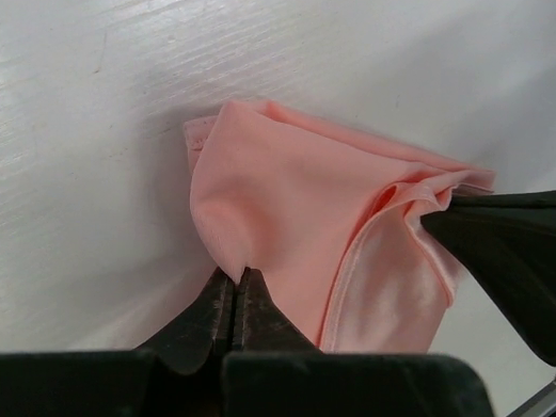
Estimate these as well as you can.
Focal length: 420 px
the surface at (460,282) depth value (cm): 24.3
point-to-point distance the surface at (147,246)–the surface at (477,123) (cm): 16.4
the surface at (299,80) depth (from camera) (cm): 15.6
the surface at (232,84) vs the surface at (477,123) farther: surface at (477,123)
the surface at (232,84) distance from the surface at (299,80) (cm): 2.7
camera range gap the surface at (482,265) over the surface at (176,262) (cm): 3.0
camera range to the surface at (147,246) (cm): 14.9
